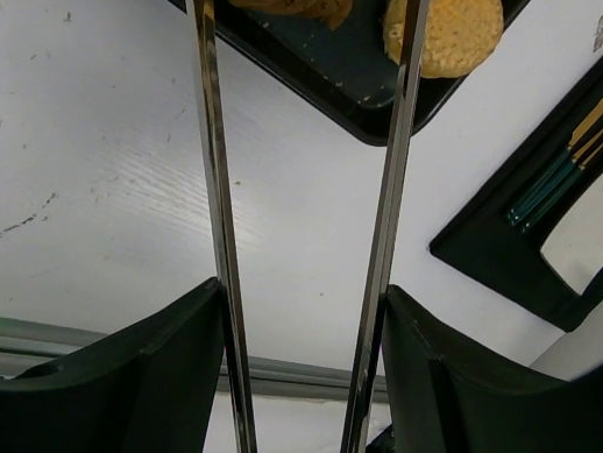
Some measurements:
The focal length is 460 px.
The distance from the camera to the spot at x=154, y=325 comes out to 104 mm.
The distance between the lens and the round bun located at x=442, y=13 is 233 mm.
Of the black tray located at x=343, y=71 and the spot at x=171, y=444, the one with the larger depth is the black tray located at x=343, y=71.
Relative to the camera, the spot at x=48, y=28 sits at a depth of 198 mm.
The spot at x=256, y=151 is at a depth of 279 mm.
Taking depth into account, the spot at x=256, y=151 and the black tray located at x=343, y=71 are 70 mm apart.
